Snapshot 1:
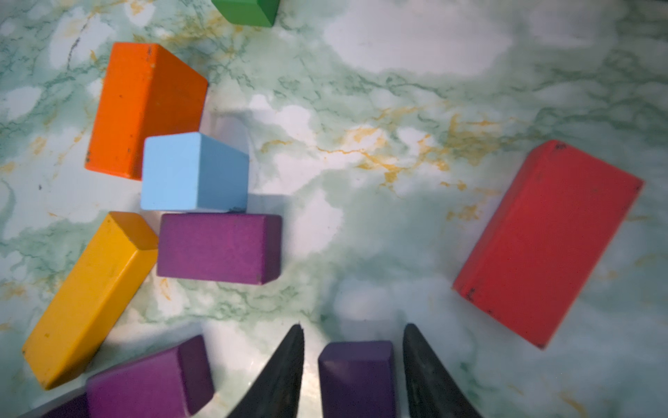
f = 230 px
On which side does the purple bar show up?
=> left
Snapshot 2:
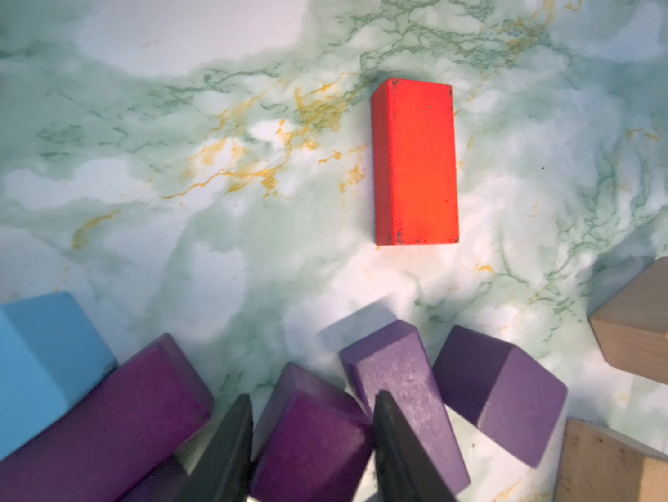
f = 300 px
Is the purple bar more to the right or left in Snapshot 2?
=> left
